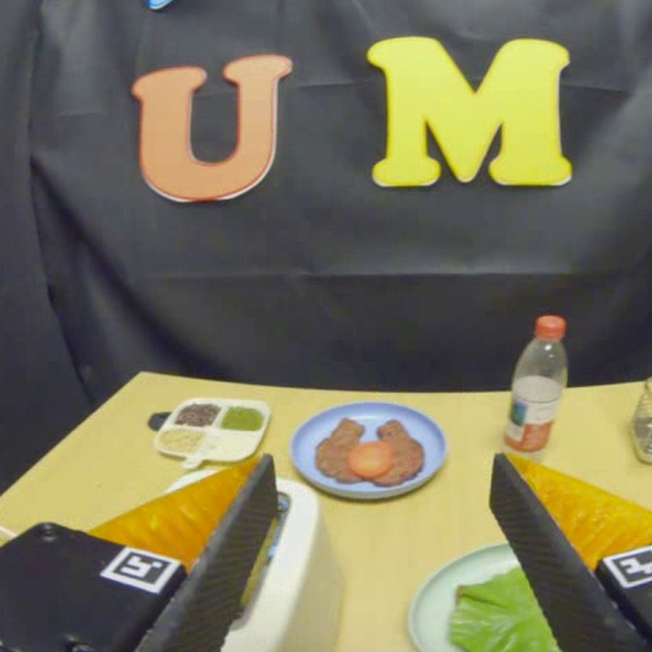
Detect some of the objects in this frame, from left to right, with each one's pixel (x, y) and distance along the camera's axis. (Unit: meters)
- orange letter: [169, 167]; 0.756 m
- white divided tray: [194, 445]; 0.534 m
- blue plate: [315, 428]; 0.589 m
- brown fried meat: [330, 460]; 0.518 m
- brown fried meat: [408, 454]; 0.531 m
- yellow letter: [427, 92]; 0.731 m
- plastic bottle: [540, 371]; 0.474 m

